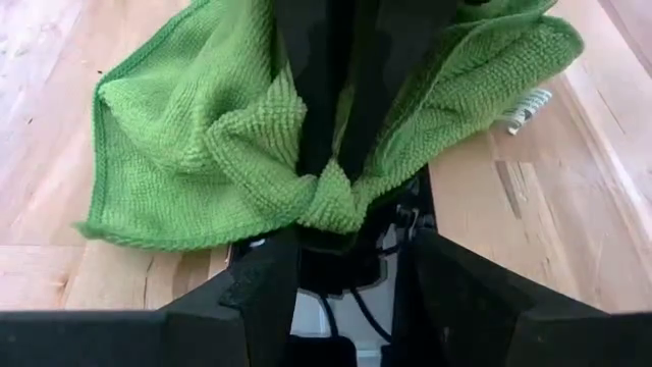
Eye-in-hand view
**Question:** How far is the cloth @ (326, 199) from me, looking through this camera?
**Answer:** Roughly 110 millimeters from the viewpoint.

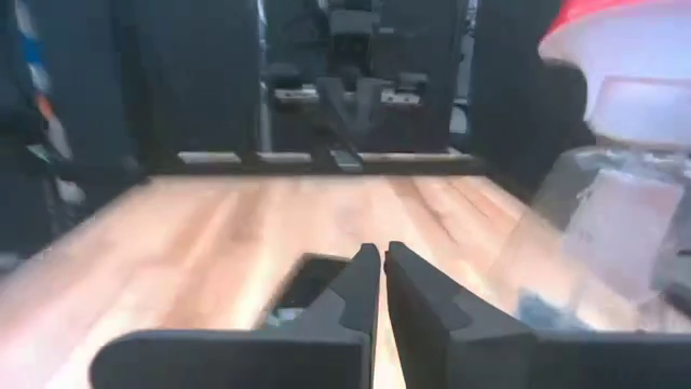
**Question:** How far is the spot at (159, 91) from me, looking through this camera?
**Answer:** Roughly 678 millimeters from the viewpoint.

